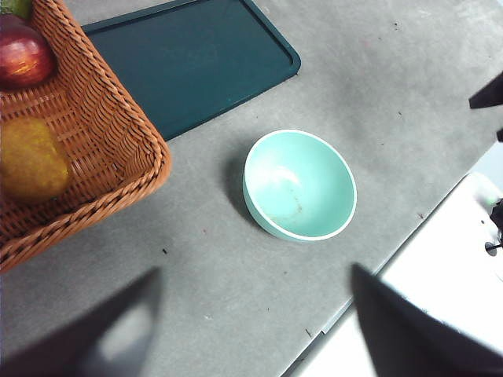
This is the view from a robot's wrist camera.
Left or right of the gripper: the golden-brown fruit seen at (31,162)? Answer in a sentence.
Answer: To center on the golden-brown fruit seen at (31,162), the arm must translate left.
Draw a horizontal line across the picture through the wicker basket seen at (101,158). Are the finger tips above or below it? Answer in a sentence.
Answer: In the picture, the finger tips are below the wicker basket seen at (101,158).
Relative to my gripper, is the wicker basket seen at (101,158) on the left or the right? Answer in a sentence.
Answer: To reach the wicker basket seen at (101,158), the hand has to go left.
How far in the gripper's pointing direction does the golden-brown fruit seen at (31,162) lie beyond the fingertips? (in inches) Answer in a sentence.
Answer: Counting only the direction the gripper points, the golden-brown fruit seen at (31,162) is ahead of the jaw tips by 6.2 inches.
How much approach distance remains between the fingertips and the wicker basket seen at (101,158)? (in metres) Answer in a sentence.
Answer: The along-axis distance from the fingertips to the wicker basket seen at (101,158) works out to 0.226 metres.
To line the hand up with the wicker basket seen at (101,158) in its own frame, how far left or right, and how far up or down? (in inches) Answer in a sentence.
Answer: To line the gripper up with the wicker basket seen at (101,158) in its own frame, it should move 5.9 inches left and 0.8 inches down.
